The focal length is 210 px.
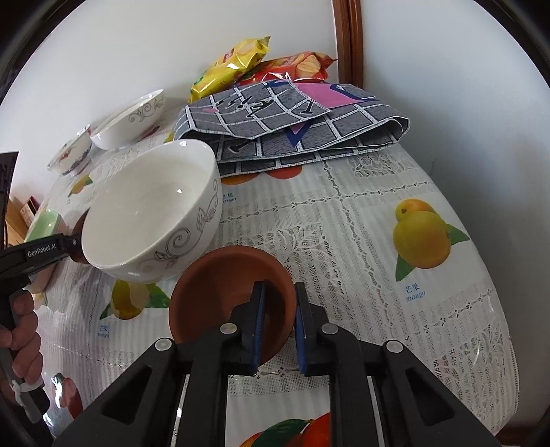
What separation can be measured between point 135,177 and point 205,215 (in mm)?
105

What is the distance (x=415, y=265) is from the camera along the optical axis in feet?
0.416

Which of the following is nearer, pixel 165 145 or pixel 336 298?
pixel 336 298

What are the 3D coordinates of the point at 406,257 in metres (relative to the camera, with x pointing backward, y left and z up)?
(-0.131, -0.090, -0.016)

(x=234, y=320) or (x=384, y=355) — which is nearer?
(x=384, y=355)

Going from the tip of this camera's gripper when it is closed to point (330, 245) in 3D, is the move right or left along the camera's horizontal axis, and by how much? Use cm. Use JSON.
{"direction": "right", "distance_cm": 3.5}

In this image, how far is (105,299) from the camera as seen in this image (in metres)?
0.140

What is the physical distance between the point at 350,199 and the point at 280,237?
6.7 cm

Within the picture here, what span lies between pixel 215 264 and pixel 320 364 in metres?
0.082

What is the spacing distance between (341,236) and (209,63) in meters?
0.512

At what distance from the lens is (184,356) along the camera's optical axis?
0.064 metres

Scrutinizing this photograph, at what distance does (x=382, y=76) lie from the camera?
324mm

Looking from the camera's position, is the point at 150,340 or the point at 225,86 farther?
the point at 225,86

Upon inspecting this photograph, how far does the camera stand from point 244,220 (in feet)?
0.555

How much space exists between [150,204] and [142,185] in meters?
0.019

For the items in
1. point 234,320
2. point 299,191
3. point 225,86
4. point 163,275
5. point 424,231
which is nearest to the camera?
point 234,320

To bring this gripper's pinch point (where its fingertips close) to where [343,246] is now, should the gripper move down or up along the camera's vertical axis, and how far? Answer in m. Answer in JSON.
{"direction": "up", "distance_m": 0.028}

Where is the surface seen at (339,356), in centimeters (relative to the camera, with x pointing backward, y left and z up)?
(-6.3, -2.1, -4.2)

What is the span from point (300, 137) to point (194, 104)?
0.603 ft

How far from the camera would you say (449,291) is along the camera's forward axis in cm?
11.0

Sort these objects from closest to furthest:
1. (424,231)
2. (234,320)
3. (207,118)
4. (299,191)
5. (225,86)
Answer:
1. (234,320)
2. (424,231)
3. (299,191)
4. (207,118)
5. (225,86)

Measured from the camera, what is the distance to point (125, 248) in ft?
0.456

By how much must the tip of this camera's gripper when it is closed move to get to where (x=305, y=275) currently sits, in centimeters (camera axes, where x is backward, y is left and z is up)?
(-0.6, -1.6, 1.0)

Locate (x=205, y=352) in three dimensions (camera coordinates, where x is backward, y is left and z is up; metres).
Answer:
(-0.063, 0.026, -0.041)

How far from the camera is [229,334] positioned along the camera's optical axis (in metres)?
0.074

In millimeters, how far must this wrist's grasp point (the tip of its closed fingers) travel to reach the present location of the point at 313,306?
36

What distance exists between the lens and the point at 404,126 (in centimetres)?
16.1
